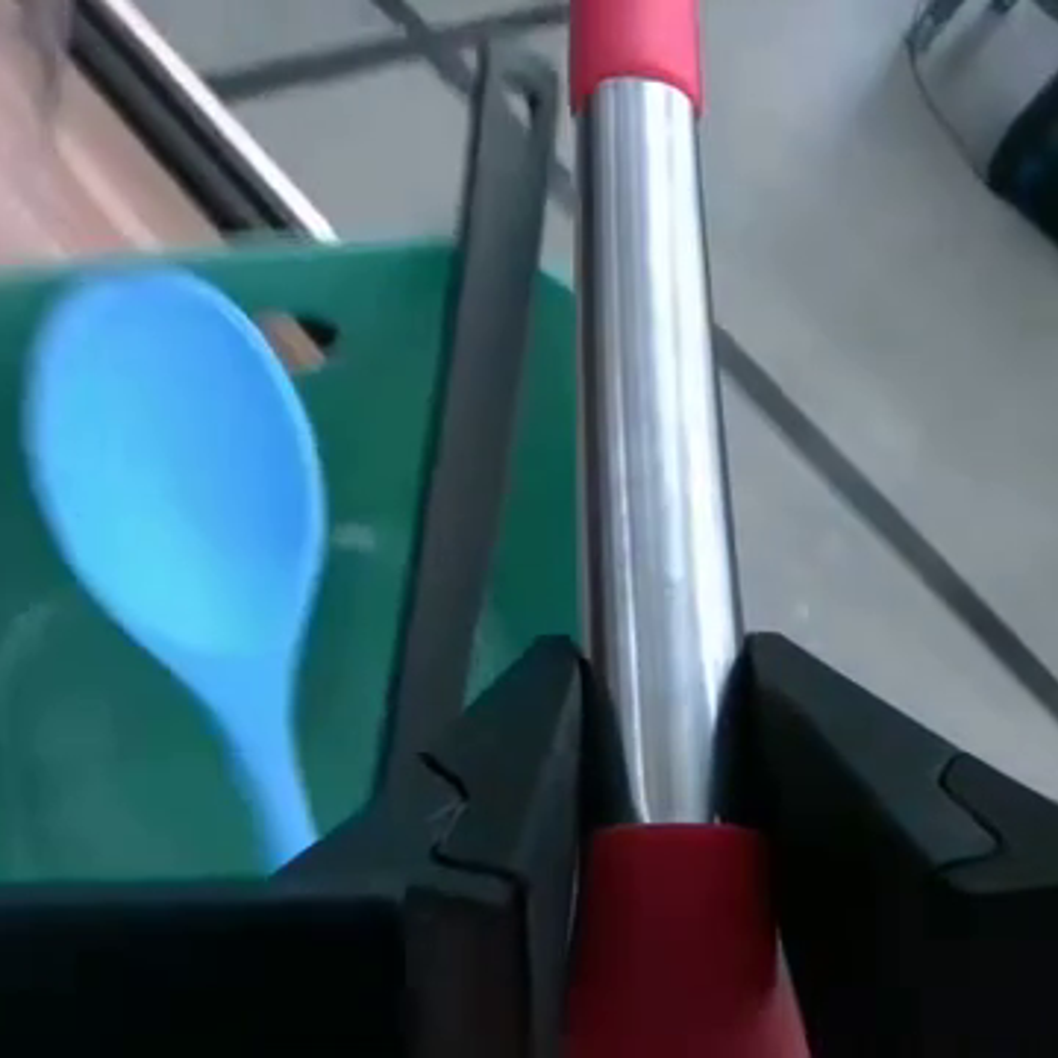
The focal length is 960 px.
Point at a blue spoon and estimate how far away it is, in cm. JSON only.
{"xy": [177, 483], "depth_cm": 20.4}
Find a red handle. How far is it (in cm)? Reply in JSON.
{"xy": [615, 45], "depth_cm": 12.5}
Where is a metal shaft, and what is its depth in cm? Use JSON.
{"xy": [656, 501], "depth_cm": 10.0}
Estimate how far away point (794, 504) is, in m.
1.65
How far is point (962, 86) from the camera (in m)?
2.62
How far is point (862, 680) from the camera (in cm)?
151.0
